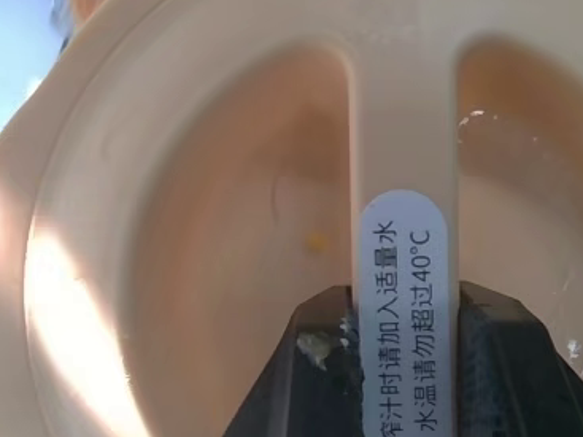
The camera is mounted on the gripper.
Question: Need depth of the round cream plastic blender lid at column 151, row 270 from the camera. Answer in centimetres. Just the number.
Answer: 10.6

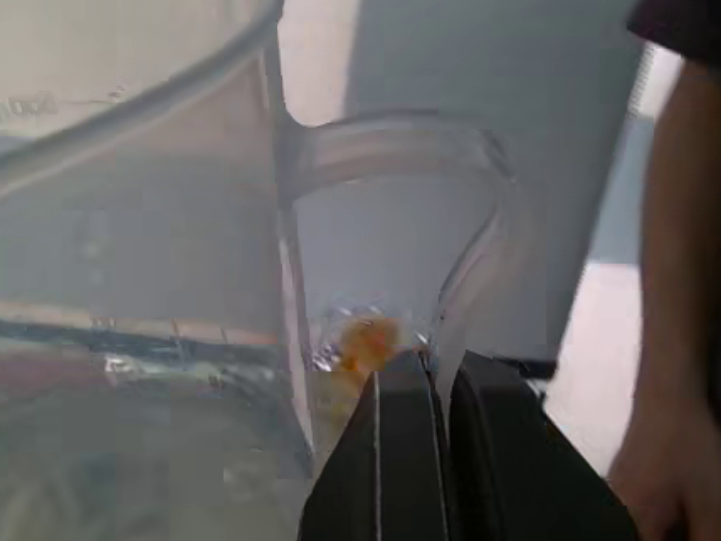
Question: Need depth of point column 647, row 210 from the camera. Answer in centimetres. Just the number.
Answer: 49.6

